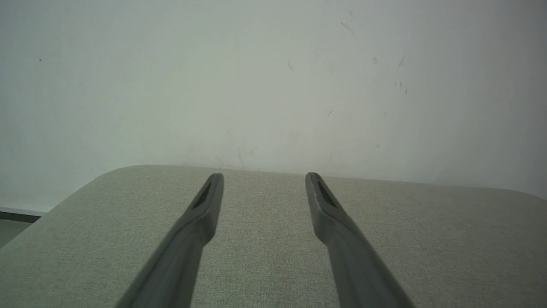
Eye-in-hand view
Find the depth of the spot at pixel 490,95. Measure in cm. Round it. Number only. 52
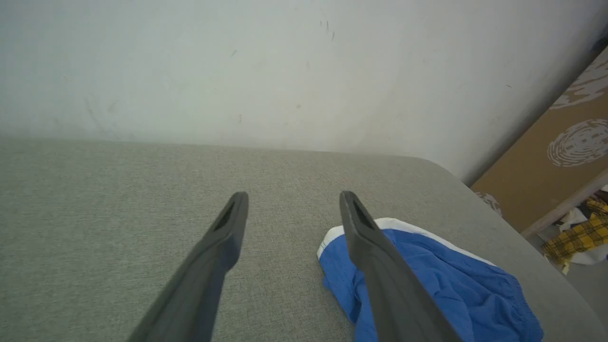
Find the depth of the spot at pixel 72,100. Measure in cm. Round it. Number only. 39
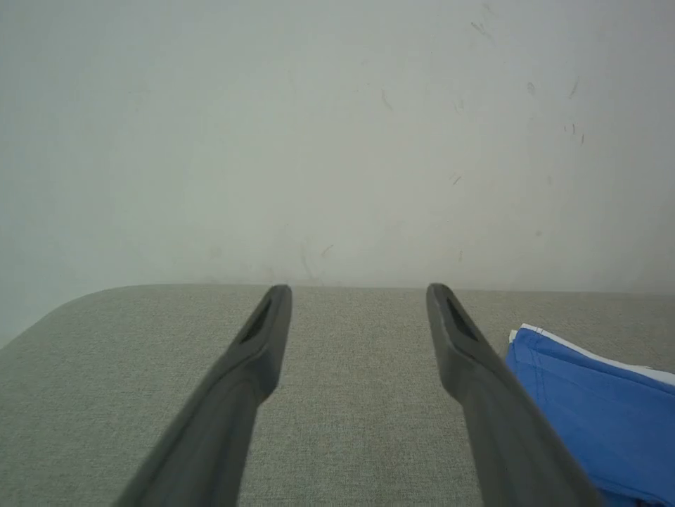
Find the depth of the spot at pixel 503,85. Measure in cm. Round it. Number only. 45
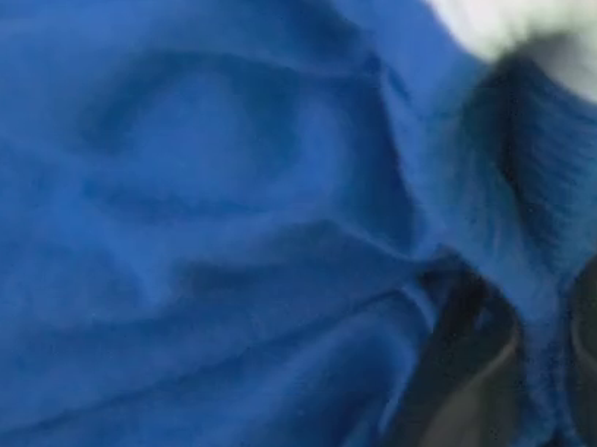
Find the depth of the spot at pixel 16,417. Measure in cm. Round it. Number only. 11
